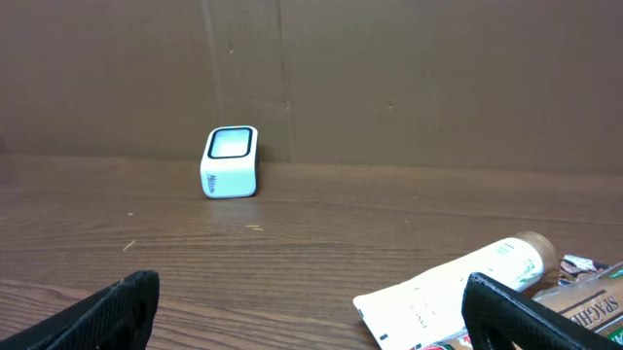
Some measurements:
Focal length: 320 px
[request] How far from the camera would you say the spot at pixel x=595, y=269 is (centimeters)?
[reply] 32.3 cm
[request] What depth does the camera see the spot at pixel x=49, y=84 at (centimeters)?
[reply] 71.6 cm
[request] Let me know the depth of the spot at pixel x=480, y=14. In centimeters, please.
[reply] 49.1 cm
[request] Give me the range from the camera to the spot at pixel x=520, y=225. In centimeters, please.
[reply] 42.4 cm
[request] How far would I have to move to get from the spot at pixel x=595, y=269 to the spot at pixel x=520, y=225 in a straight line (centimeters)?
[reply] 10.5 cm
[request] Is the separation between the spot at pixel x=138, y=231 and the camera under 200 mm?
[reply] No
